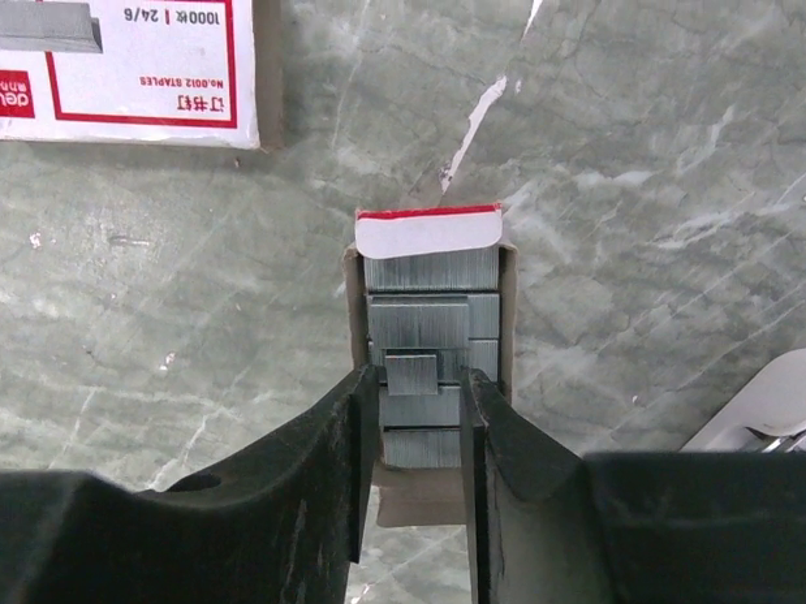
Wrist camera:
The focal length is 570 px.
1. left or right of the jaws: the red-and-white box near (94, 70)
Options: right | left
left
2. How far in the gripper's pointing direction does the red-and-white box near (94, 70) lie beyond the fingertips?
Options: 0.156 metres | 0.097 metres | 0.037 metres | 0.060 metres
0.037 metres
